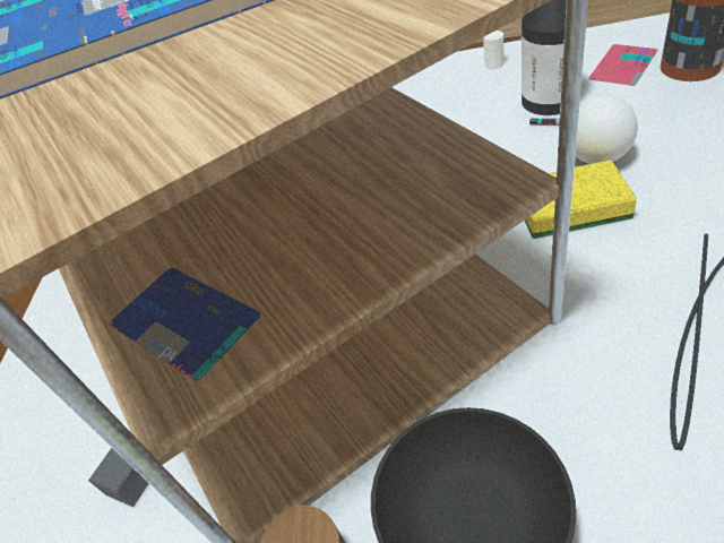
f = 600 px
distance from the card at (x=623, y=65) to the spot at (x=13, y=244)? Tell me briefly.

approx 27.7 in

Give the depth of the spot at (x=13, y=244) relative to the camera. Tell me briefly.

8.5 in from the camera.

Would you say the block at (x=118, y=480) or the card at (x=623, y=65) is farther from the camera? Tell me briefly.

The card, by depth.

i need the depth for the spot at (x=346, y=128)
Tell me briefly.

18.6 in or so.

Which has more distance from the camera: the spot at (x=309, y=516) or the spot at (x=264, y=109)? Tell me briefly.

The spot at (x=309, y=516) is deeper.

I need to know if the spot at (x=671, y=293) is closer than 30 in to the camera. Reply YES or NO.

YES

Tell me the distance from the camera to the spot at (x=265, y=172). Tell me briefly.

Looks like 17.8 in.

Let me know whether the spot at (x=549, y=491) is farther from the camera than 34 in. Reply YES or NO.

NO

